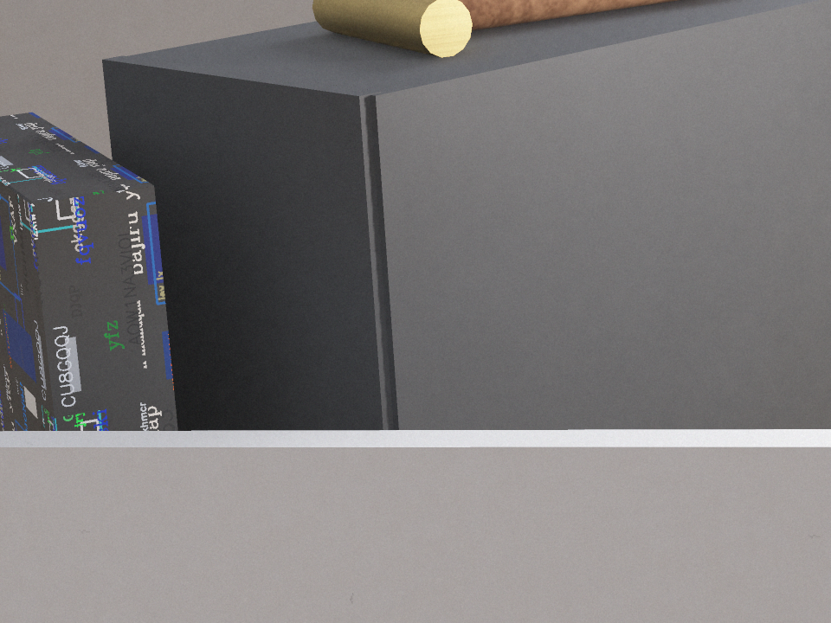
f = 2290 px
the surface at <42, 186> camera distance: 95.8 centimeters
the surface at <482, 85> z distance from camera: 98.0 centimeters
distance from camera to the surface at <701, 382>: 110.7 centimeters
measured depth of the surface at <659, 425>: 109.1 centimeters
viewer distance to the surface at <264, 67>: 103.2 centimeters
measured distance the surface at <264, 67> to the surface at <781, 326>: 29.7 centimeters
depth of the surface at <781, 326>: 114.0 centimeters
